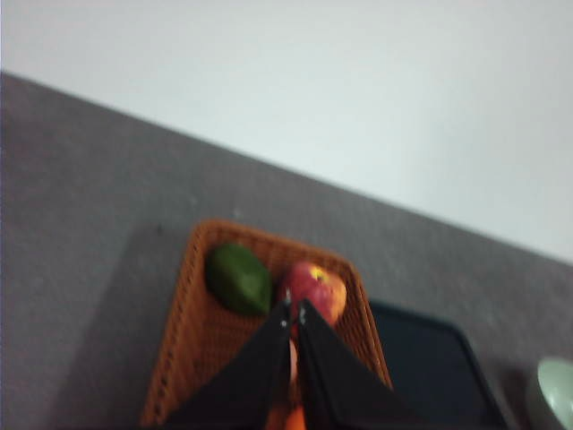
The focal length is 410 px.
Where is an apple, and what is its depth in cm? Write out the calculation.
Pixel: (309, 281)
Edge pixels: (283, 280), (343, 310)
Span in the image = √((343 − 283)² + (310 − 280)²) = 67 px
Actual span ≈ 6.6 cm
Depth = focal length × actual span / span in the image = 410 × 6.6 / 67 = 40.4 cm
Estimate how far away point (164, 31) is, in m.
0.624
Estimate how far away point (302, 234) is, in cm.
60.9
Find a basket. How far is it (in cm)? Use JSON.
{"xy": [203, 336], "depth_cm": 38.3}
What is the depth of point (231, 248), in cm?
41.4
